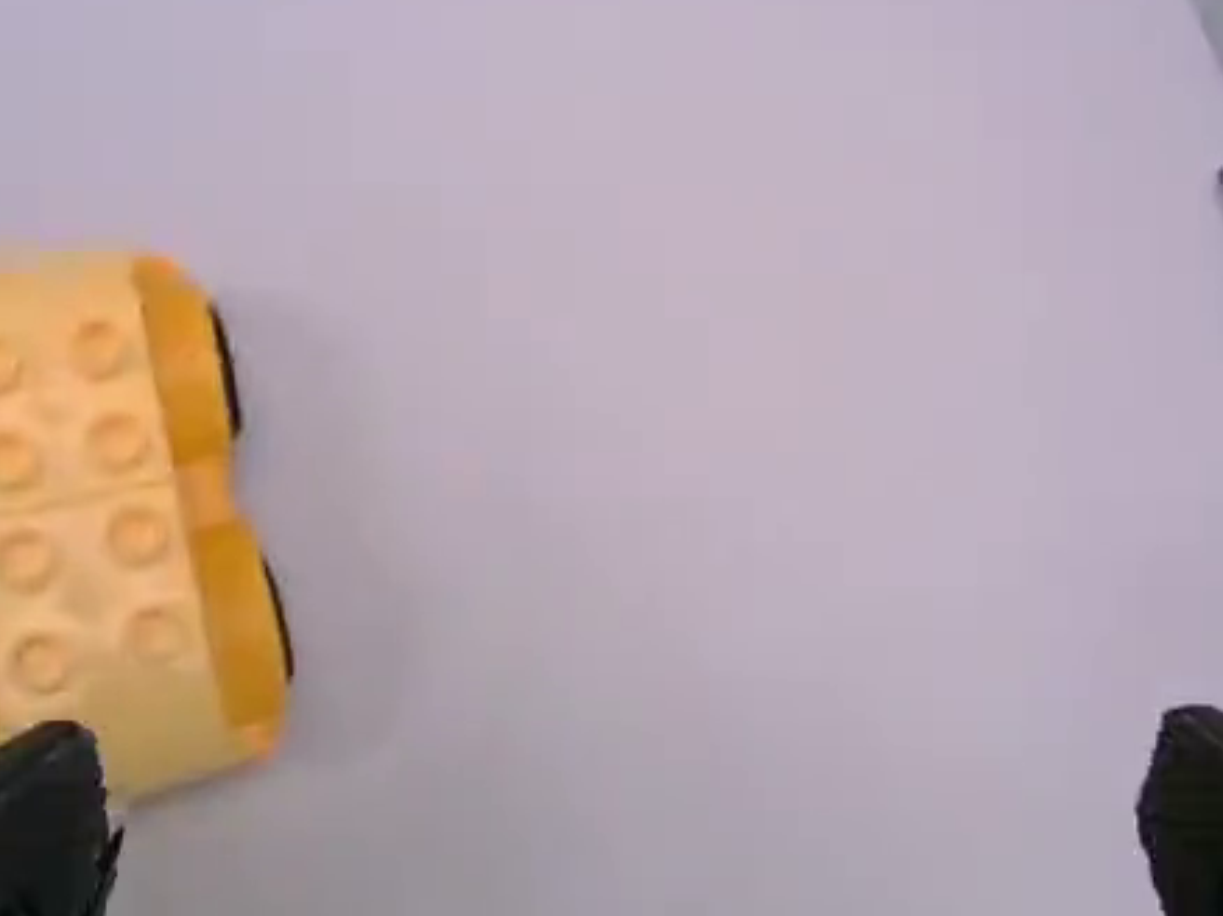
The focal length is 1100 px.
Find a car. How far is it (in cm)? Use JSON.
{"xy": [40, 406], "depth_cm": 17.3}
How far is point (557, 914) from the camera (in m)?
0.220
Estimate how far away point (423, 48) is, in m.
0.264
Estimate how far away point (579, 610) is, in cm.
24.0
